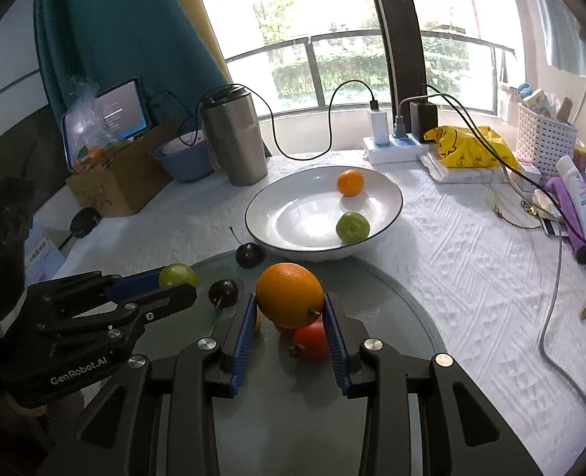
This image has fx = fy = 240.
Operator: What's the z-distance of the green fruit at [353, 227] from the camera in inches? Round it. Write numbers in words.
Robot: eight inches
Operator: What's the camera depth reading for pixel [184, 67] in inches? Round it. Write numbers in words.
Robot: fifteen inches
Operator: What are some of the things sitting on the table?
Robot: Fruit, a bowl, cables, a cardboard box, a basket
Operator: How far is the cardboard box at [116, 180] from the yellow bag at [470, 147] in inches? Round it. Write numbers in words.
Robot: twenty-three inches
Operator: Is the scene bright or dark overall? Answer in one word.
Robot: Bright
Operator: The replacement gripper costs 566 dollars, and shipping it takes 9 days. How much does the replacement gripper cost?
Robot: The replacement gripper costs 566 dollars.
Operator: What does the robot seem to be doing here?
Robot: It seems to be picking up fruit and sorting it into a dish.
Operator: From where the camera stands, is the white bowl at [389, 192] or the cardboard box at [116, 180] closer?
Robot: the white bowl
